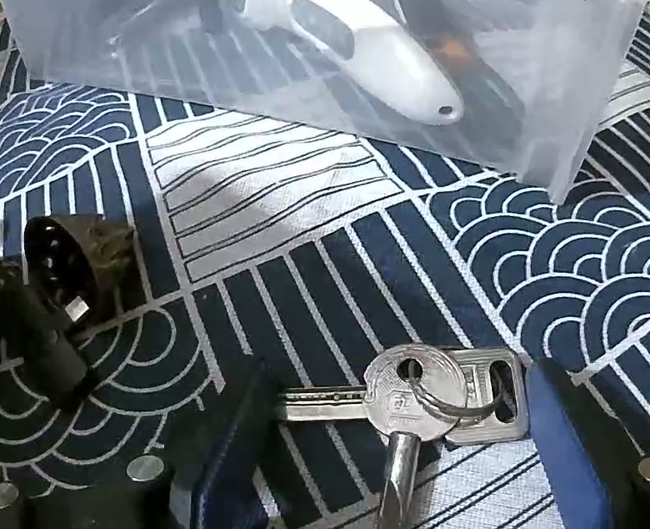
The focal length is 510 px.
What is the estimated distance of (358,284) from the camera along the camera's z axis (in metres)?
0.14

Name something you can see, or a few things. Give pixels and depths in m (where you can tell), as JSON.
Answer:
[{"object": "clear plastic bin", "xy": [587, 124]}, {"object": "black round plug", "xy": [78, 258], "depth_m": 0.127}]

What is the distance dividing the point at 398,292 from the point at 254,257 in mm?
43

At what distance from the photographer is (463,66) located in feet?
0.44

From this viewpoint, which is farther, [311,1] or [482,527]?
[311,1]

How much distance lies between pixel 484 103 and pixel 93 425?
5.58 inches

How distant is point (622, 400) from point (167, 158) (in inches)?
6.37

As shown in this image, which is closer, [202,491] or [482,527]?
[202,491]

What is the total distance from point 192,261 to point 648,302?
136 millimetres

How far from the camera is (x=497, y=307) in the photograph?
134mm

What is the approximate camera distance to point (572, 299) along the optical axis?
13.4 cm

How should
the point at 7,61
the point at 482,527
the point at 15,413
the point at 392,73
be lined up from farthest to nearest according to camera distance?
1. the point at 7,61
2. the point at 392,73
3. the point at 15,413
4. the point at 482,527

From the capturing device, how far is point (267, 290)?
5.59 inches

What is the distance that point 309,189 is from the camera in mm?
161

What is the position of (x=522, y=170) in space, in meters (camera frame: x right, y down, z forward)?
(0.064, -0.031, 0.157)

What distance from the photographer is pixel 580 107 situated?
127 millimetres

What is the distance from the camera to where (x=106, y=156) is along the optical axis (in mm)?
178

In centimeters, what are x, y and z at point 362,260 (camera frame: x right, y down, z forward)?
(1.0, -0.1, 14.5)
